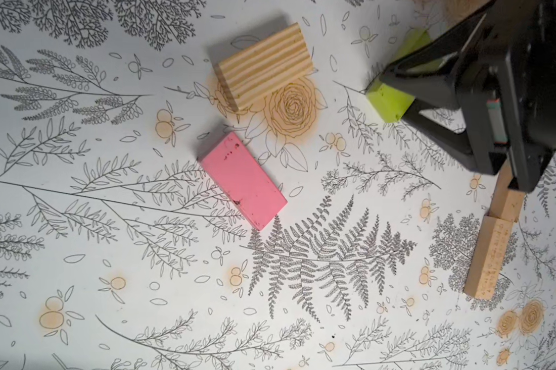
How long is it, the pink block seen at (241, 179)? Use millimeters.
Approximately 59 mm.
How long is it, the striped tan block seen at (264, 65)? Use millimeters.
Approximately 62 mm.
How far off is the pink block seen at (241, 179) from whoever took this picture? Use millimeters.
Approximately 224 mm.
I need the width of the pink block seen at (241, 179). Use millimeters.
Approximately 28 mm.
Checking: how far is the striped tan block seen at (264, 65) from the pink block seen at (241, 179)? Use millimeters.
Approximately 69 mm.
